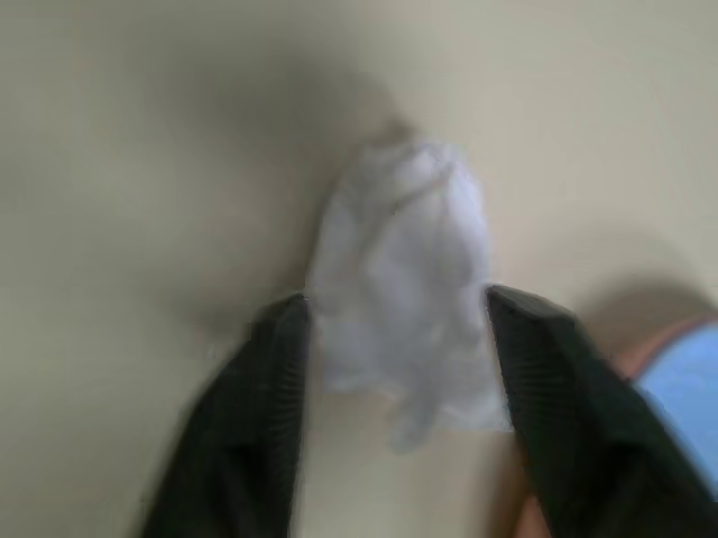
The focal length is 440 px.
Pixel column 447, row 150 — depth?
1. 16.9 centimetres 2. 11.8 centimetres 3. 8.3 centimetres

2

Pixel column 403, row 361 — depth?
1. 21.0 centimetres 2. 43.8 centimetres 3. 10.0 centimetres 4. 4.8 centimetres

3

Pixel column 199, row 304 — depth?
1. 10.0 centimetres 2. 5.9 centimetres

1

